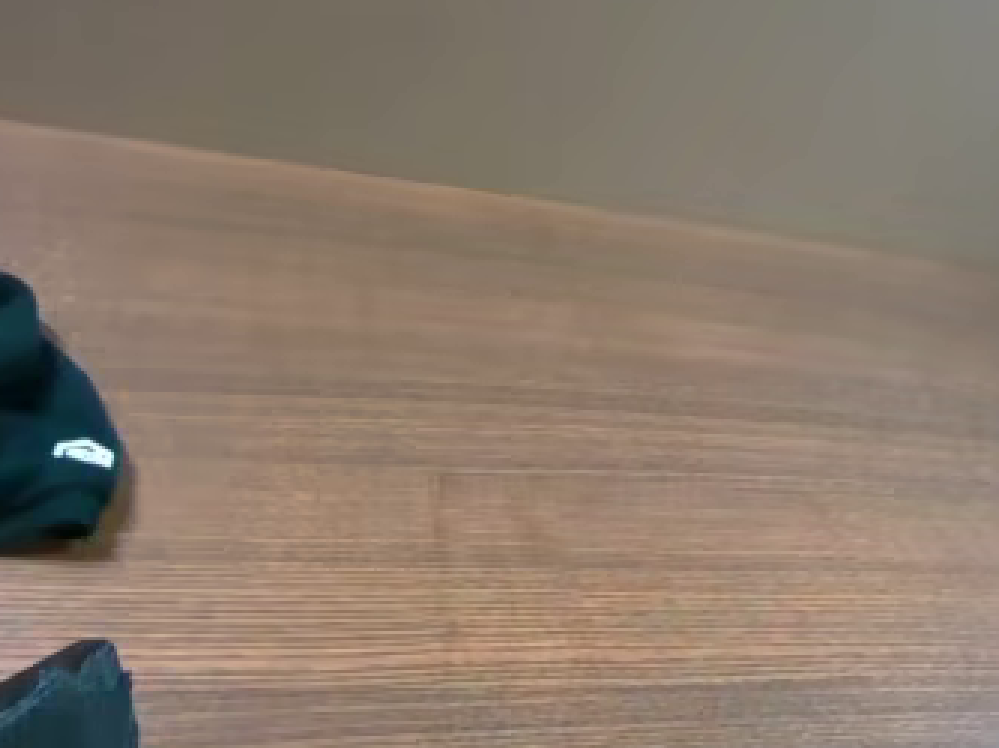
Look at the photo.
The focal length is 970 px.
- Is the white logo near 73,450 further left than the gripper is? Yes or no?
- yes
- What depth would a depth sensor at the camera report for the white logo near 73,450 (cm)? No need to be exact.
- Estimated at 31 cm.
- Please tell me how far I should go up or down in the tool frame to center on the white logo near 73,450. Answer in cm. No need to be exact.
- Shift 9 cm down.
